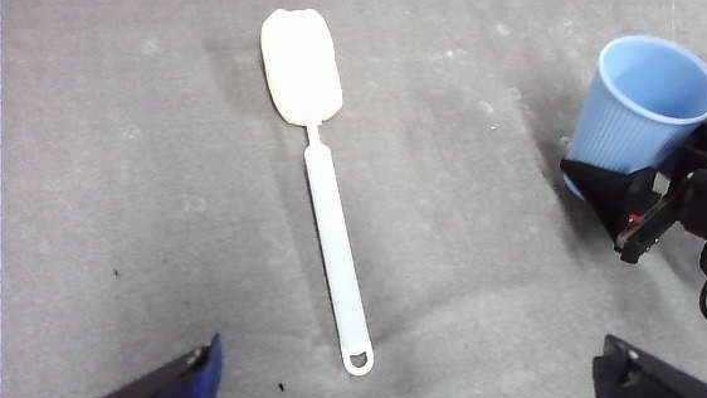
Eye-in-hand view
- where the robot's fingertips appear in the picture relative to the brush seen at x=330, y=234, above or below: below
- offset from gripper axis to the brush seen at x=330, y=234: left 55 millimeters, down 58 millimeters
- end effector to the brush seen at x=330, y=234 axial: 245 millimeters
